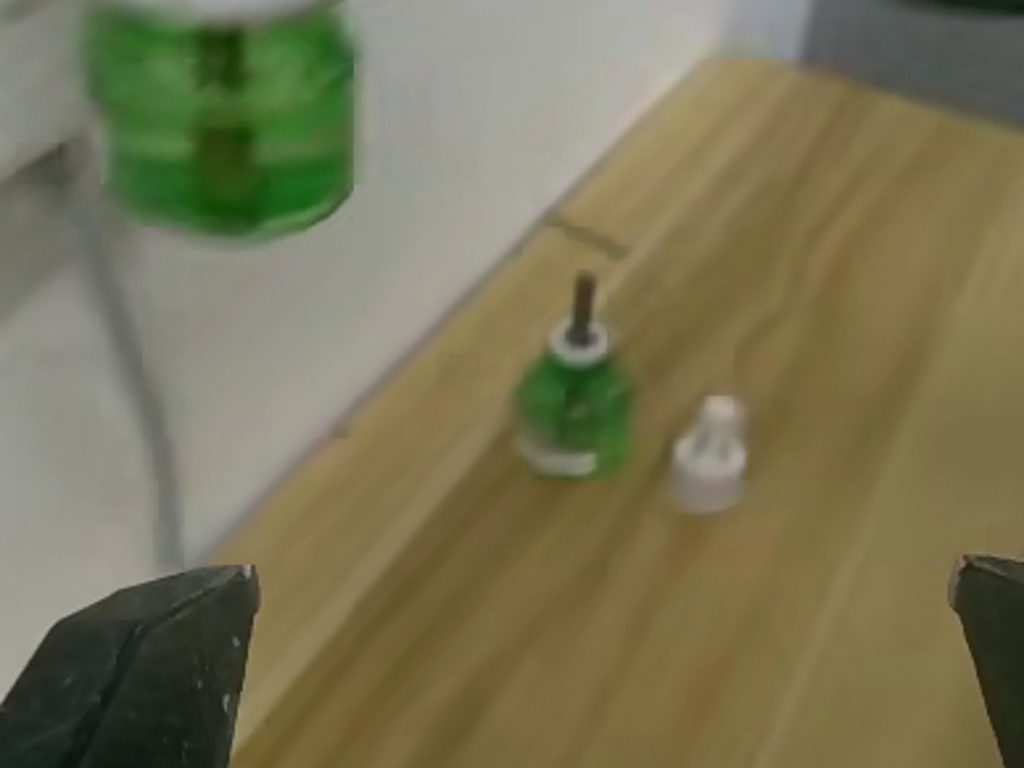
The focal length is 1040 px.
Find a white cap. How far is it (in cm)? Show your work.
Pixel: (713, 455)
Edges: (711, 399), (711, 513)
Size in the image = 513 - 399 = 114 px
Real size: about 4.1 cm
Distance = focal length * real size / size in the image = 1040 * 4.1 / 114 = 37.4 cm
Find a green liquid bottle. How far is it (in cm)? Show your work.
Pixel: (233, 120)
Edges: (104, 120), (355, 126)
Size in the image = sqrt((355 - 104)^2 + (126 - 120)^2) = 251 px
Real size: about 4.2 cm
Distance = focal length * real size / size in the image = 1040 * 4.2 / 251 = 17.4 cm
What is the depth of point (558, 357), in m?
0.36
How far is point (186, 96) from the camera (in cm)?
16.5
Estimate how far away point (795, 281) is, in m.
0.47
